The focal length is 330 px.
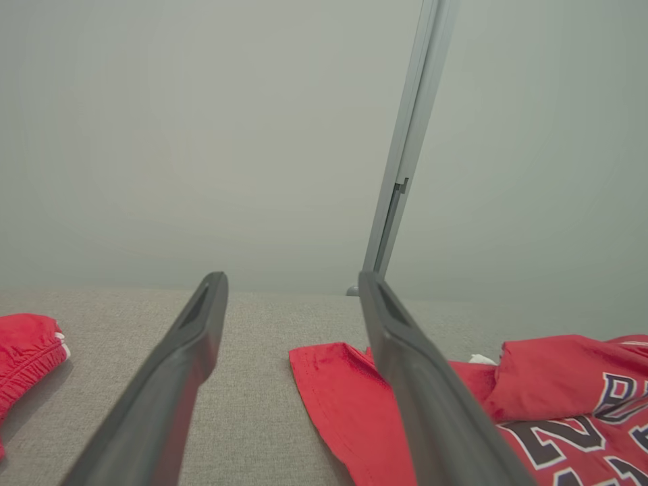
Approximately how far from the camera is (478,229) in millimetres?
809

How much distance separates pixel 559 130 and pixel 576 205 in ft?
0.661

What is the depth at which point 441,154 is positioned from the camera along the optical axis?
715 mm

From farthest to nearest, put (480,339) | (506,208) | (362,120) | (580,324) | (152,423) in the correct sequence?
1. (506,208)
2. (362,120)
3. (580,324)
4. (480,339)
5. (152,423)

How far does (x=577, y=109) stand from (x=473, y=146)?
24.3 centimetres

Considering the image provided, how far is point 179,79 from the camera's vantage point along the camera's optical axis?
55.3 cm

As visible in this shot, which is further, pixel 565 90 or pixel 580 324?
pixel 565 90

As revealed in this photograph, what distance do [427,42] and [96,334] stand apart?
0.691m

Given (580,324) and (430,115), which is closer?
(580,324)

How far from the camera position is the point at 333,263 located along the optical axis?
76.3 cm

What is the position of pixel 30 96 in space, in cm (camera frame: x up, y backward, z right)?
(25.1, -51.1, -50.1)

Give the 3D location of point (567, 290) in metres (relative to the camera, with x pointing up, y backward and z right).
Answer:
(-0.128, -0.942, 0.654)

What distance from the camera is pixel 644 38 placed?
69.2 cm

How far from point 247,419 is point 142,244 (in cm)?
52.9

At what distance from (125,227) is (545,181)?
36.09 inches

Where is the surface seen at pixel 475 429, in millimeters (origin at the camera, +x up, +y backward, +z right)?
(-32, -59, 26)

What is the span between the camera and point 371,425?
0.254 metres

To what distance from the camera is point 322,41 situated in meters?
0.576

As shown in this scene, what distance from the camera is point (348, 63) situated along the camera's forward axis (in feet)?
1.971

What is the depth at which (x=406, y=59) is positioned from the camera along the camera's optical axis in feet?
2.032

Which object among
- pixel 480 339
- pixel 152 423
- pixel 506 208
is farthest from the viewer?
pixel 506 208

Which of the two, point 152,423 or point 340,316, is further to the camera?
point 340,316

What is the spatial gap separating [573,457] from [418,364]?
0.265 m
